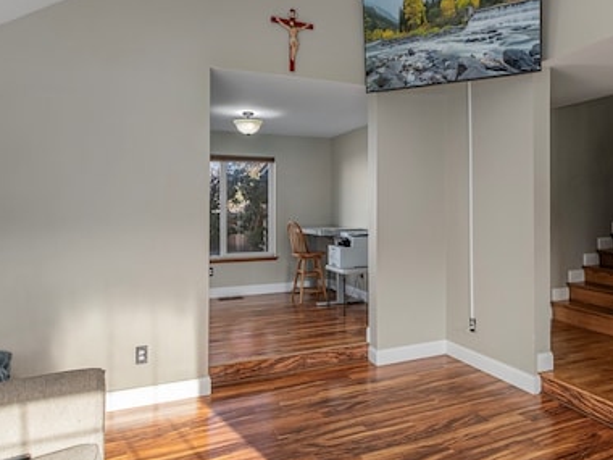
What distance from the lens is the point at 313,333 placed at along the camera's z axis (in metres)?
4.68

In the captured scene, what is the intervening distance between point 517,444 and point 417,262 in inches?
74.2

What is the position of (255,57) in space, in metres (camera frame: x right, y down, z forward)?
(-0.36, -1.28, 3.66)

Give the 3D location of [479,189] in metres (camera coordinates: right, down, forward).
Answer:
(1.45, -0.33, 3.90)

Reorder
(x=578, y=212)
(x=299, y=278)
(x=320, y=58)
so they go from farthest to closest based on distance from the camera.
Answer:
(x=299, y=278) → (x=578, y=212) → (x=320, y=58)

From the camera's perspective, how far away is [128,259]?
3.41 m

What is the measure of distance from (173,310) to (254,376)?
0.87 m

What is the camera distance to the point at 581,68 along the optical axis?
3.38m

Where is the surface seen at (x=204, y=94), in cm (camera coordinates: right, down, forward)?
(-72, -97, 354)

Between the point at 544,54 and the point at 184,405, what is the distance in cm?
352

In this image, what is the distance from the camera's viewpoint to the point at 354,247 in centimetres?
560

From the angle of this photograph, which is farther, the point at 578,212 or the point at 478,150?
the point at 578,212

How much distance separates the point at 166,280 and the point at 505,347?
259 centimetres

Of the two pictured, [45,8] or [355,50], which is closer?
[45,8]

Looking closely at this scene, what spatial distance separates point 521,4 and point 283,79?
1.80 m

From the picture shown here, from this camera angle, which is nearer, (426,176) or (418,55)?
(418,55)

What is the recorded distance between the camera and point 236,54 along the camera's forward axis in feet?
11.9

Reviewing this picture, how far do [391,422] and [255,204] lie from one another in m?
4.52

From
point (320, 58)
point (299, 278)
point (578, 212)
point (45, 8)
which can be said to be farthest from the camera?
point (299, 278)

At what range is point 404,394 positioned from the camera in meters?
3.43

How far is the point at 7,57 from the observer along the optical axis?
317 cm

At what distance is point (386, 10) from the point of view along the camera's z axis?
3.73m

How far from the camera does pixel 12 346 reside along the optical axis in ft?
10.5
